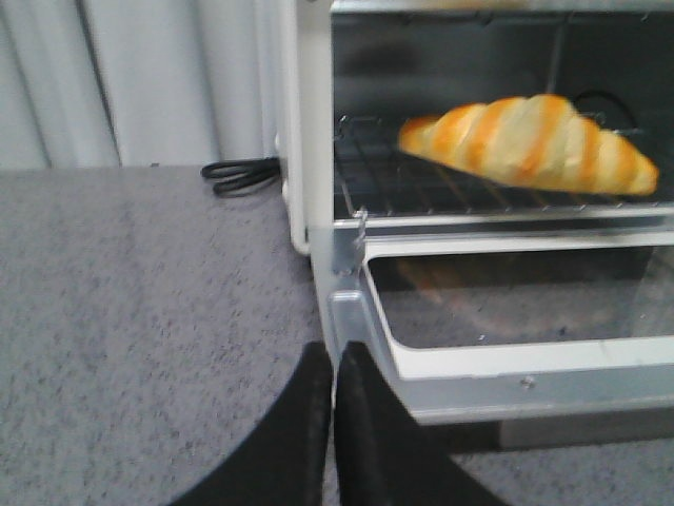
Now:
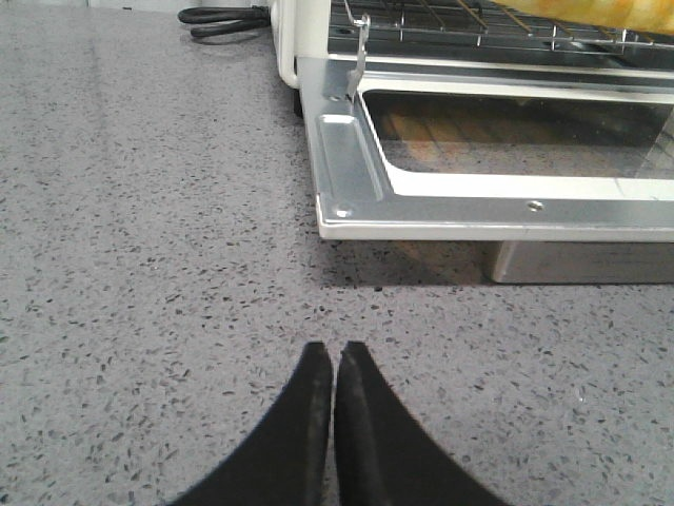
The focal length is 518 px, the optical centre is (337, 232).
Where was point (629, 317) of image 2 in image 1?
[629, 479]
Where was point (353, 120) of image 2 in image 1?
[359, 295]
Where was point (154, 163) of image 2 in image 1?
[187, 337]
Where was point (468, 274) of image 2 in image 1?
[477, 439]
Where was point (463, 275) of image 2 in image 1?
[473, 441]
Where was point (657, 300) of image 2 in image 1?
[656, 457]
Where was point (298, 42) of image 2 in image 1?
[307, 216]
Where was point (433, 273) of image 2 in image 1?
[444, 442]
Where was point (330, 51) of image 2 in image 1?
[336, 219]
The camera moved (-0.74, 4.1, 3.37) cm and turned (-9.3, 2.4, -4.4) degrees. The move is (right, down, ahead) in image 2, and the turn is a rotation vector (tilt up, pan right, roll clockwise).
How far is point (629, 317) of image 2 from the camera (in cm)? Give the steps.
Match in image 1: (629, 479)
Lens distortion: small
Corrected for the turn = (629, 479) rotated by (9.3, -2.4, 4.4) degrees = (569, 397)
Disparity in y = 397 - 317 = 80 px
Pixels from centre = 397 - 232 = 165 px
Depth = (focal length * move down - pixels from centre * move ahead) / disparity = (518 * 4.1 - 165 * 3.37) / 80 = (2123.8 - 556.05) / 80 = 1567.75 / 80 = 19.6 cm
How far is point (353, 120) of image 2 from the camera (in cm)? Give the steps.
Match in image 1: (359, 295)
Lens distortion: small
Corrected for the turn = (359, 295) rotated by (9.3, -2.4, 4.4) degrees = (336, 211)
Disparity in y = 211 - 120 = 91 px
Pixels from centre = 211 - 232 = -21 px
Depth = (focal length * move down - pixels from centre * move ahead) / disparity = (518 * 4.1 - (-21) * 3.37) / 91 = (2123.8 - (-70.77)) / 91 = 2194.57 / 91 = 24.1 cm
